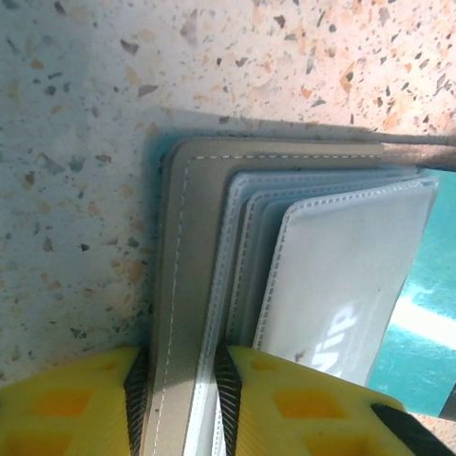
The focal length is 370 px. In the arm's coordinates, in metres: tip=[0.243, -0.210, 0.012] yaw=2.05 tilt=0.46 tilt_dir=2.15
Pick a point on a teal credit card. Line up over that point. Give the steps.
Teal credit card: at (428, 365)
Where the gripper would land: (183, 363)
Error right in the image ≈ 0.080 m
Error up in the image ≈ -0.021 m
Image right, in the arm's axes = (cos(yaw), sin(yaw)) = (cos(2.05), sin(2.05)) = (-0.461, 0.887)
Image up, in the arm's axes = (-sin(yaw), cos(yaw)) = (-0.887, -0.461)
Move = error right × image right + error up × image up = 0.080 × (-0.461, 0.887) + (-0.021) × (-0.887, -0.461) = (-0.018, 0.081) m
New position = tip + move = (0.243, -0.210) + (-0.018, 0.081) = (0.225, -0.129) m
Distance to move = √((-0.018)² + 0.081²) = 0.083 m
Lined up before the move (within 0.02 m)? 0.083 ≥ 0.02, so no
